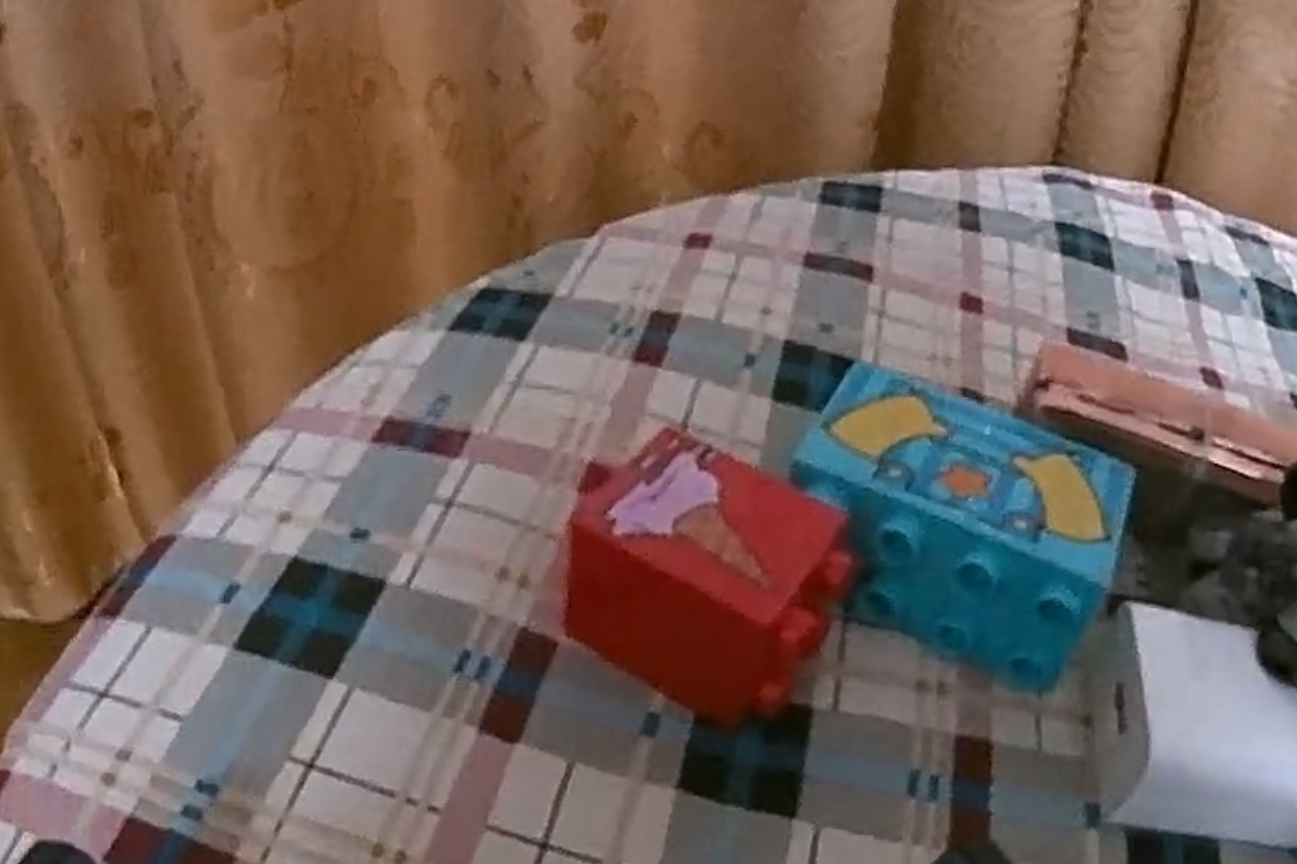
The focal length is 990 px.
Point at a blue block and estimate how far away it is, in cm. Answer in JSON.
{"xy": [975, 518], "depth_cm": 15.9}
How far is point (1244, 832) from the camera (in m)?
0.14
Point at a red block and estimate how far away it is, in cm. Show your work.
Pixel: (702, 575)
Edges: (571, 516), (823, 638)
Apparent size = √((823 - 571)² + (638 - 516)²) = 280 px
True size ≈ 4.6 cm
Distance = focal length × true size / apparent size = 990 × 4.6 / 280 = 16.3 cm
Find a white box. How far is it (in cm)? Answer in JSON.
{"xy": [1225, 744], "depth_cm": 13.1}
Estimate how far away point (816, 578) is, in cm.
15.6
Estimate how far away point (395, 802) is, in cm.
15.4
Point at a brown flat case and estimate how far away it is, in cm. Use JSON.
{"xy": [1152, 422], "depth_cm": 16.4}
